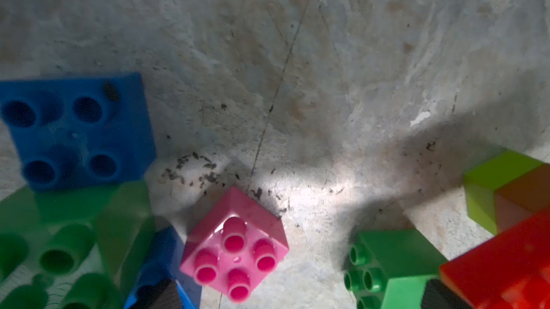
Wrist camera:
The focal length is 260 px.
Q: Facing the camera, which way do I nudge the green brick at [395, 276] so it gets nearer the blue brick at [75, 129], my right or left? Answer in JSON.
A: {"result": "right"}
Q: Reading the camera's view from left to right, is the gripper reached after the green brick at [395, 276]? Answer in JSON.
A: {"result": "no"}
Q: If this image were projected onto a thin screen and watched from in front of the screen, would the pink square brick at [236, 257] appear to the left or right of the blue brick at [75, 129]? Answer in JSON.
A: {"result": "right"}
